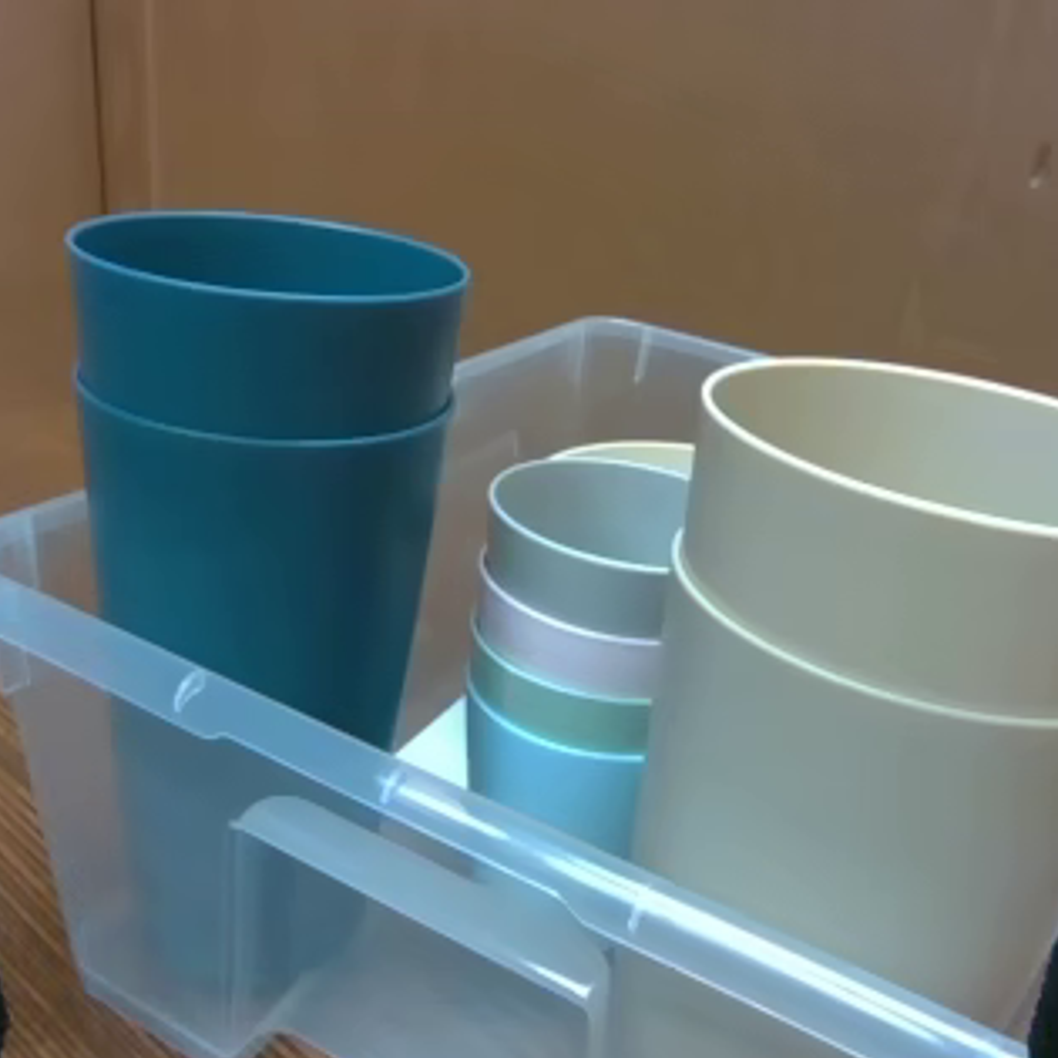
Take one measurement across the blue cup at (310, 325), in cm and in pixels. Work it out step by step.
Actual size ≈ 7.9 cm
Opposite edges: (82, 325), (458, 325)
Size in the image = 458 - 82 = 376 px
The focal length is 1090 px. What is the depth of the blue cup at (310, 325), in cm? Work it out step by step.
Distance from the camera = focal length × actual size / size in the image = 1090 × 7.9 / 376 = 22.9 cm
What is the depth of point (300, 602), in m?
0.246
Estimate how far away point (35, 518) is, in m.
0.270
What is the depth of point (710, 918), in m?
0.183
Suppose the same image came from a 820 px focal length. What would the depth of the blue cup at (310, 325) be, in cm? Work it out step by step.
Distance from the camera = focal length × actual size / size in the image = 820 × 7.9 / 376 = 17.2 cm
